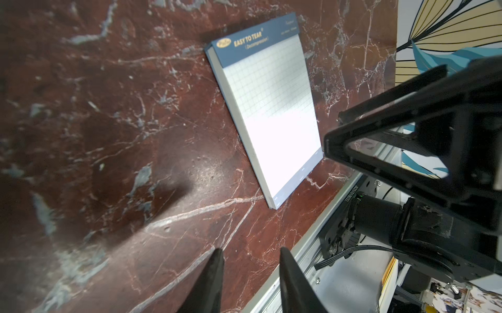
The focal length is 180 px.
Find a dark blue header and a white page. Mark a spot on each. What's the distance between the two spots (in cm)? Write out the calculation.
Dark blue header: at (234, 47), depth ≈ 12.2 cm
White page: at (267, 78), depth ≈ 14.7 cm
Offset across the image ≈ 2.8 cm
Depth offset = 14.7 - 12.2 = 2.5 cm
Distance = sqrt(offset across the image^2 + depth offset^2) = sqrt(2.8^2 + 2.5^2) = 3.8 cm
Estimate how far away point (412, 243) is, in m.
0.226
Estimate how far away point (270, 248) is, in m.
0.200
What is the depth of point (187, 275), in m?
0.140
